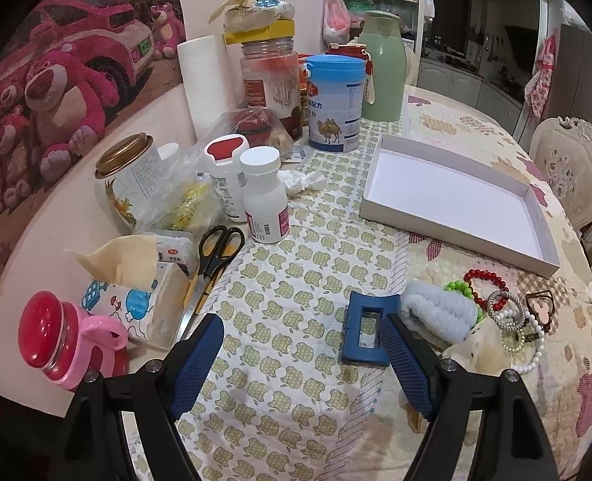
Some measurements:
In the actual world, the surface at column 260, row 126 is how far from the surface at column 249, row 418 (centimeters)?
38.6 cm
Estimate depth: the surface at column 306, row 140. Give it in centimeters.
45.8 cm
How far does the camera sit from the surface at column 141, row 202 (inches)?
9.4 in
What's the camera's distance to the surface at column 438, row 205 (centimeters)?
31.7 cm
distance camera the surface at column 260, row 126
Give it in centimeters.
35.4 cm
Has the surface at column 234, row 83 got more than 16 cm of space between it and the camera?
yes
